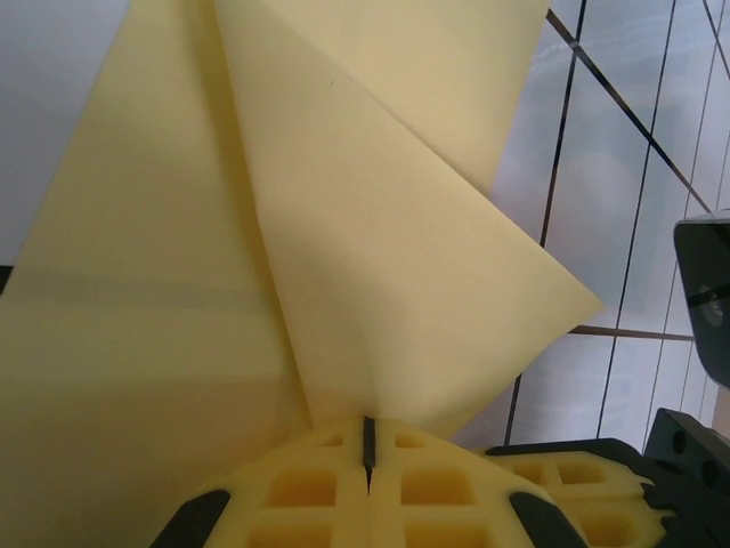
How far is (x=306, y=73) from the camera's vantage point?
0.080 metres

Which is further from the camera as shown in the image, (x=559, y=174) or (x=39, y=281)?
(x=559, y=174)

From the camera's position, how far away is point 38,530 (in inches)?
2.51

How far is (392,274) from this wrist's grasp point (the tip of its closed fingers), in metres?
0.035

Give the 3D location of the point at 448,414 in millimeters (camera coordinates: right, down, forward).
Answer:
(21, 34, 111)

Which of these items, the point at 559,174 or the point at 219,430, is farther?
the point at 559,174

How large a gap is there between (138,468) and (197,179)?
48 millimetres

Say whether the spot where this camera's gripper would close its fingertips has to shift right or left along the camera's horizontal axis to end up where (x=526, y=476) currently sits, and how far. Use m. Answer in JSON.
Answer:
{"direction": "right", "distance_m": 0.041}

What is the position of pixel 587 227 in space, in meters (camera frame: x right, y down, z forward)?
(0.093, -0.020, 0.186)

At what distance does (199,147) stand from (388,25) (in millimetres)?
52

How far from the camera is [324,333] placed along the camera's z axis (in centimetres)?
9.1

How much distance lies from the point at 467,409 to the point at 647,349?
0.217 metres

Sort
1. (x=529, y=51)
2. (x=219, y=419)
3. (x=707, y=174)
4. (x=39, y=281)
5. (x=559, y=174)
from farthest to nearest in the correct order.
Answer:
(x=707, y=174)
(x=559, y=174)
(x=529, y=51)
(x=219, y=419)
(x=39, y=281)

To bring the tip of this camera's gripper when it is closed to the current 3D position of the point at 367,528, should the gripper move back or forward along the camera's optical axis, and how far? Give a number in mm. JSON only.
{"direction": "back", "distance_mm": 38}

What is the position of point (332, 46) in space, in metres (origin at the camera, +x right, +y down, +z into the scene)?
(-0.006, -0.045, 0.088)

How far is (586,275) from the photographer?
192mm

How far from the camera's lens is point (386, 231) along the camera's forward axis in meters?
0.093

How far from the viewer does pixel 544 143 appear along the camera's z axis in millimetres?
152

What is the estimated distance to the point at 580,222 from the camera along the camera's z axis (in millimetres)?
179

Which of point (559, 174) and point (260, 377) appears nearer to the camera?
point (260, 377)

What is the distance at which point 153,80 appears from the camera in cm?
6.7

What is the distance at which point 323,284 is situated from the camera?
0.089m

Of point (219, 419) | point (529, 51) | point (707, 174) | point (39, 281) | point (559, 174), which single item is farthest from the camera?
point (707, 174)

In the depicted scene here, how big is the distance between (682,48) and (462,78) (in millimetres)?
211

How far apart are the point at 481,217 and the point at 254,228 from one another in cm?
5.4

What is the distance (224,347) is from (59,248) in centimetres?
3.0

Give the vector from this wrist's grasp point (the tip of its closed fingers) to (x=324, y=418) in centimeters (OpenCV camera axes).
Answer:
(-1.0, -0.4, 0.3)
